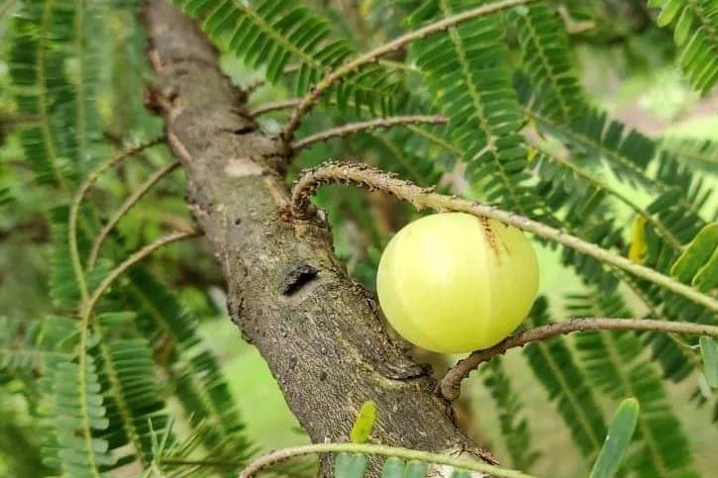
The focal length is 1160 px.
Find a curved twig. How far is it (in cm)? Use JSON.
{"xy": [586, 325], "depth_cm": 21.5}
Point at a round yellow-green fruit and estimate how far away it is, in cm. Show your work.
Position in the image: (457, 281)
Edge pixels: (377, 291), (536, 273)
Size in pixels = sqrt((536 - 377)**2 + (291 - 273)**2) = 160 px
Actual size ~ 3.0 cm
Depth = focal length * actual size / size in pixels = 1160 * 3.0 / 160 = 21.8 cm
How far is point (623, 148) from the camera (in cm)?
33.2
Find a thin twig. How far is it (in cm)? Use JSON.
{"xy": [479, 14], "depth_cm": 25.5}
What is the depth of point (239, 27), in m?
0.290
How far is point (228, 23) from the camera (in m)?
0.289
